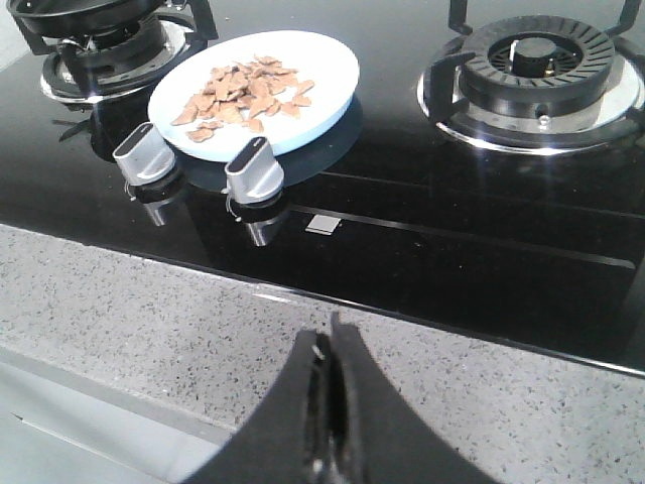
Prompt: Depth of pixel (293, 71) from the viewer in cm? Round it. Tell me briefly.
Response: Pixel (293, 71) sits about 47 cm away.

Prompt: Quick one: pixel (457, 19) or pixel (228, 280), which is farther out from the camera? Tell me briefly.
Response: Farther: pixel (457, 19)

Prompt: Which is more close to camera, pixel (294, 410) or pixel (614, 177)? Tell me briefly.
Response: Pixel (294, 410) is closer.

Prompt: How far into the scene is pixel (209, 257), counting from the camera in cm? Round it. Tell me briefly.
Response: 34 cm.

